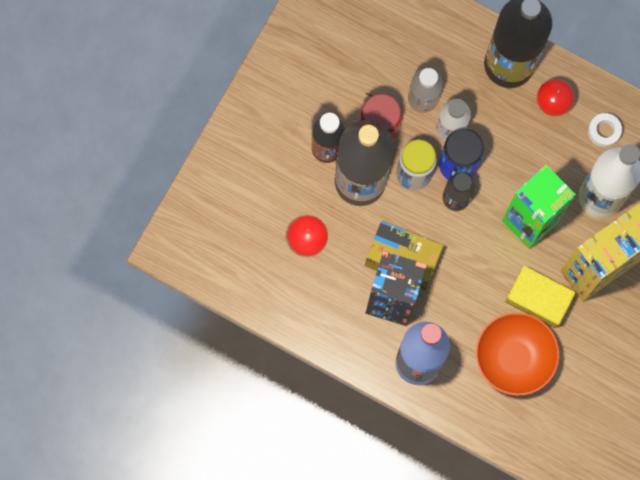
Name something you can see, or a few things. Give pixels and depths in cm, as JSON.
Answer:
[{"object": "bottle", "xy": [425, 90], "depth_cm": 351.1}, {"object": "jar", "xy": [416, 165], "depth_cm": 346.4}]

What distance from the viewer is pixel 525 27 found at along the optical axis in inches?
132.36

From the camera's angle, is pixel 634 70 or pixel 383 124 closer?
pixel 383 124

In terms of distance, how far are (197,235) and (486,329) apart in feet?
1.675

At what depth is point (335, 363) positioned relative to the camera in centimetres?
352.0

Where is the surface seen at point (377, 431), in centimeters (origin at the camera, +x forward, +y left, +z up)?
(410.4, -11.2, -37.2)

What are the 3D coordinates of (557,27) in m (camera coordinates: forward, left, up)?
(4.281, -0.481, 0.431)

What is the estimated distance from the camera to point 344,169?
133.33 inches

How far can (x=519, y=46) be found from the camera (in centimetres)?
339.6

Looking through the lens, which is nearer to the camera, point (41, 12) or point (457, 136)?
point (457, 136)

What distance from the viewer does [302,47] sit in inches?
142.98

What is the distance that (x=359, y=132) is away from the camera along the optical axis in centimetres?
328.1

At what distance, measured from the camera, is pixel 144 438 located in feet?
13.422

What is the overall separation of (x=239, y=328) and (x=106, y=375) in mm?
275

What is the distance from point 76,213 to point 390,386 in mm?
943

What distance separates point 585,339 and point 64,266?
113.8cm

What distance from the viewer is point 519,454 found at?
3496mm
